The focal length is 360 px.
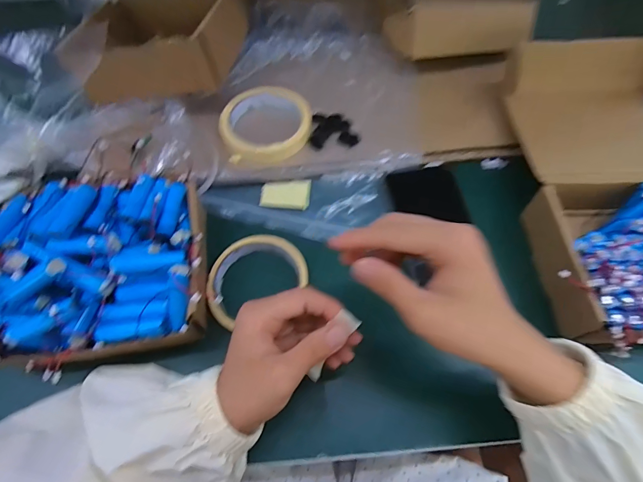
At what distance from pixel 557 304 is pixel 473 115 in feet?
0.748

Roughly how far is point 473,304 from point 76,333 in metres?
0.273

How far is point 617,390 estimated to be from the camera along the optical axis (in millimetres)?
210

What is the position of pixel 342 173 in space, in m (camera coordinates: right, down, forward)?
(0.023, -0.074, 0.399)

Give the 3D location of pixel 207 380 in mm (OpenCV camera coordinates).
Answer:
(-80, 97, 253)

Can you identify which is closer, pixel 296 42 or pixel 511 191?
pixel 511 191

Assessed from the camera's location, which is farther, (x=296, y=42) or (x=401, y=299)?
(x=296, y=42)

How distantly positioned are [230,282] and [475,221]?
27.6 centimetres

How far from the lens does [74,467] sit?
0.232 meters

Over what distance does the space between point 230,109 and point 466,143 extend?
10.51 inches

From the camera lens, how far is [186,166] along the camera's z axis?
33.3cm

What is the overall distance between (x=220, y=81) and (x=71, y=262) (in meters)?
0.231

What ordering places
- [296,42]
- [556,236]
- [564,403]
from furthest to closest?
[296,42] > [556,236] > [564,403]

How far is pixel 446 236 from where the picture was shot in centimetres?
21.0

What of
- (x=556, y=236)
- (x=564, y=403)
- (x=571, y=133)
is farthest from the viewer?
(x=571, y=133)

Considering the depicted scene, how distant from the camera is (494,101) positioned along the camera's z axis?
422mm

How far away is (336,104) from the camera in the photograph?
1.382 feet

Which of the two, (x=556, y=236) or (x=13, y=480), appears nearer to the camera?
(x=13, y=480)

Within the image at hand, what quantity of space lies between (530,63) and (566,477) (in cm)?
37.0

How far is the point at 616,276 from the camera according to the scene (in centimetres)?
28.9

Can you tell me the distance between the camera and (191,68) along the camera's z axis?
1.157 feet

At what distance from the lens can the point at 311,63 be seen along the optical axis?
1.475ft

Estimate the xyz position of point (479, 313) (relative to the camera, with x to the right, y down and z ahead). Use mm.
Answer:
(90, 41, 207)
